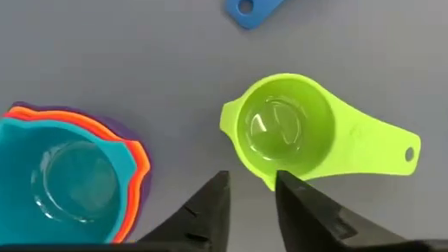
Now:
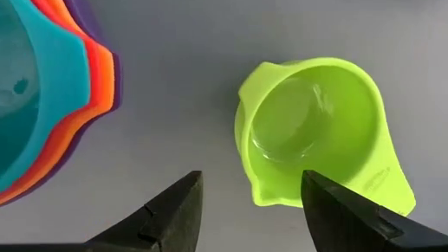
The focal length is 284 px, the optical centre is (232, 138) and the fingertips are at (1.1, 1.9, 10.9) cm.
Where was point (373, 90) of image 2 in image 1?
[309, 83]
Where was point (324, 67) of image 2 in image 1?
[265, 85]
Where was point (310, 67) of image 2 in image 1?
[254, 92]
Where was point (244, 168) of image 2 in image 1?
[252, 171]
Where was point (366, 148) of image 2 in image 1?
[332, 122]
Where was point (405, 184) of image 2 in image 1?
[393, 128]
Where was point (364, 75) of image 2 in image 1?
[296, 76]
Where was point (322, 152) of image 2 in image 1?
[309, 139]
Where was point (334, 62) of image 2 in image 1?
[267, 80]
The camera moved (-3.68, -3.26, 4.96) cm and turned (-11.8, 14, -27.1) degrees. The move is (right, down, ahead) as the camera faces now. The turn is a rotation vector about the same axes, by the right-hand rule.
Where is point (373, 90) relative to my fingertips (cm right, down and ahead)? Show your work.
Same point in image 1: (309, 83)
Lens distortion: small
With the camera's turn undone = (309, 83) rotated by (11.8, -14, 27.1) degrees = (272, 51)
Parallax in x = 272 - 373 = -101 px
Pixels from centre = 272 - 232 = 40 px
Depth = (focal length * move right - pixels from centre * move ahead) / parallax = (284 * (-3.68) - 40 * 4.96) / (-101) = (-1045.12 - 198.4) / (-101) = -1243.52 / (-101) = 12.3 cm
Right of the camera = (x - centre x) * depth / focal length = (373 - 232) * 12.3 / 284 = 6.1 cm
Down from the camera = (y - centre y) * depth / focal length = (90 - 138) * 12.3 / 284 = -2.1 cm
Offset = (right, down, depth) - fingertips = (6.1, -2.1, 12.3) - (1.1, 1.9, 10.9) = (5.0, -4.0, 1.4) cm
Between the fingers? no
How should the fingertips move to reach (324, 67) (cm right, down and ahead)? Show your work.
Same point in image 1: (265, 85)
Lens distortion: small
With the camera's turn undone = (265, 85) rotated by (11.8, -14, 27.1) degrees = (233, 30)
Parallax in x = 233 - 324 = -91 px
Pixels from centre = 233 - 232 = 1 px
Depth = (focal length * move right - pixels from centre * move ahead) / parallax = (284 * (-3.68) - 1 * 4.96) / (-91) = (-1045.12 - 4.96) / (-91) = -1050.08 / (-91) = 11.5 cm
Right of the camera = (x - centre x) * depth / focal length = (324 - 232) * 11.5 / 284 = 3.7 cm
Down from the camera = (y - centre y) * depth / focal length = (67 - 138) * 11.5 / 284 = -2.9 cm
Offset = (right, down, depth) - fingertips = (3.7, -2.9, 11.5) - (1.1, 1.9, 10.9) = (2.6, -4.8, 0.6) cm
Between the fingers? no
